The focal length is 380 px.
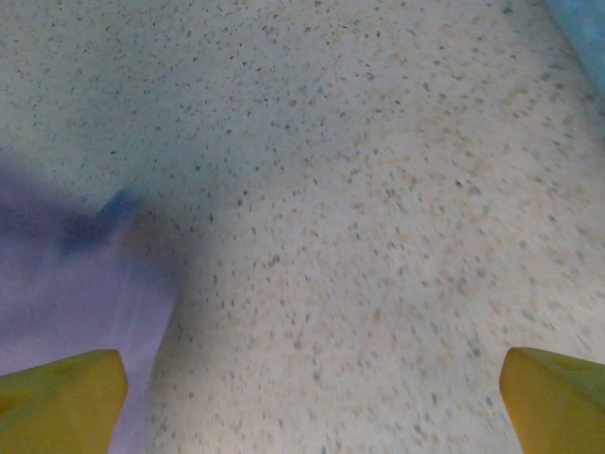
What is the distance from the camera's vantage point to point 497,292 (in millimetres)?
157

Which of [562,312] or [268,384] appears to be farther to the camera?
[268,384]

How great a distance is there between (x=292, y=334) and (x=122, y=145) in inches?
6.51

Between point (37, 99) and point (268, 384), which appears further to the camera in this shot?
point (37, 99)

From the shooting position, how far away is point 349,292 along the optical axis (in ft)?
0.596

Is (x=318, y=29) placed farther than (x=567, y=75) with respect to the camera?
Yes

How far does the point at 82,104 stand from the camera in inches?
10.46

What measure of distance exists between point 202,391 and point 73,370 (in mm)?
142

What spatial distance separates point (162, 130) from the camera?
0.235 m

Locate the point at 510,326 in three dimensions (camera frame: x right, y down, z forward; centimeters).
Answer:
(8.6, 4.1, 15.4)

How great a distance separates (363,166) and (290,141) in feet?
0.139

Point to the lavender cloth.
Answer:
(63,292)

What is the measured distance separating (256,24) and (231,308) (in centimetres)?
16.0

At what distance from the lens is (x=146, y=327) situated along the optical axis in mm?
210

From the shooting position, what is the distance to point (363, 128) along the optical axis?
0.609ft

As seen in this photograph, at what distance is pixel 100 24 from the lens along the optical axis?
265mm

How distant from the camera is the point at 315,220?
0.191 meters

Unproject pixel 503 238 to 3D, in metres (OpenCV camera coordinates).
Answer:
(0.085, 0.005, 0.158)
